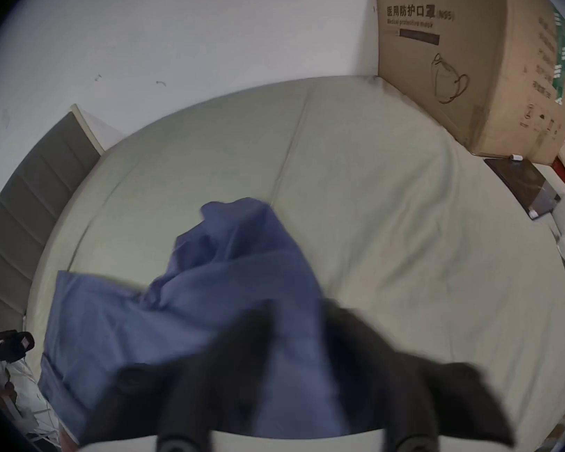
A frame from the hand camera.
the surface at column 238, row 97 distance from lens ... 60.1 centimeters
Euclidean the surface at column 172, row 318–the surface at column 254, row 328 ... 16.6 centimeters
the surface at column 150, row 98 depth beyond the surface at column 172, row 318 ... 46.7 centimeters
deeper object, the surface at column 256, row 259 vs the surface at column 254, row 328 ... the surface at column 256, row 259
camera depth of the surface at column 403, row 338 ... 14.0 centimeters
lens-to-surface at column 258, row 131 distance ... 39.6 centimeters
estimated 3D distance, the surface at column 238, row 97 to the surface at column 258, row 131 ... 34.3 centimeters
